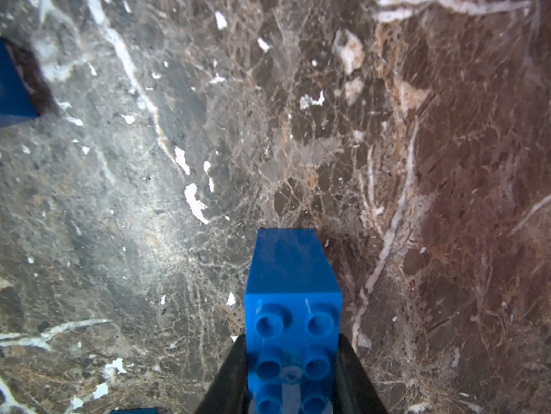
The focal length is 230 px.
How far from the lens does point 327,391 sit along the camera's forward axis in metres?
0.078

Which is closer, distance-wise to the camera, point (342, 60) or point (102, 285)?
point (342, 60)

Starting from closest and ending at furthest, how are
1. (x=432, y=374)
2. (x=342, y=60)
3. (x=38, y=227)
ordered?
(x=342, y=60)
(x=38, y=227)
(x=432, y=374)

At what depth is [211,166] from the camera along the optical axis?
121 millimetres

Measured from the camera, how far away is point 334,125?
0.377 feet

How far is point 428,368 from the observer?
154 mm

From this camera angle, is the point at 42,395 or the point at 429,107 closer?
the point at 429,107

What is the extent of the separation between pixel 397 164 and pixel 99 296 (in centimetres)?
18.3

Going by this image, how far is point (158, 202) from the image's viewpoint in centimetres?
12.6

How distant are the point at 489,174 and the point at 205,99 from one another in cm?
15.2

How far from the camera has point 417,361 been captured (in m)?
0.153

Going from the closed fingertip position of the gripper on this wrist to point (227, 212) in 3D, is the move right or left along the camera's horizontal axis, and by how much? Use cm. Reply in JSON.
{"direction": "left", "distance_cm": 3.1}

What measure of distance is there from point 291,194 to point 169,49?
0.273ft

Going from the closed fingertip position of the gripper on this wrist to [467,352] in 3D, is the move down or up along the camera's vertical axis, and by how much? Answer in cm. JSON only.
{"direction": "down", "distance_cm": 4.1}

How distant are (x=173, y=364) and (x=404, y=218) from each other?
16.9cm

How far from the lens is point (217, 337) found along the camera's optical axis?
14.9 cm

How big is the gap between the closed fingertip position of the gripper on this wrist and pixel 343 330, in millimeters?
69

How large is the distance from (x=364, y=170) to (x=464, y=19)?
75 millimetres

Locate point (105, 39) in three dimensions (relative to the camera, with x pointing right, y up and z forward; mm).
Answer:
(-74, 68, 108)

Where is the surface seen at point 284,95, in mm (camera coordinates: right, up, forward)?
(5, 49, 112)

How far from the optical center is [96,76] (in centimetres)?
11.1

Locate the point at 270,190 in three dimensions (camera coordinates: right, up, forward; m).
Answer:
(-0.002, 0.008, 0.124)

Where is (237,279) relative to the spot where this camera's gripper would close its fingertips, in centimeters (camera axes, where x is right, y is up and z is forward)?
(-2.8, 1.2, 4.4)

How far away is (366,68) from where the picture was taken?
4.26 inches

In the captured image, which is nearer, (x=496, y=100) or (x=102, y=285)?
(x=496, y=100)

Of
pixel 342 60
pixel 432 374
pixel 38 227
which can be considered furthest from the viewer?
pixel 432 374

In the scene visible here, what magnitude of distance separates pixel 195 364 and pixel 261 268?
0.112 metres
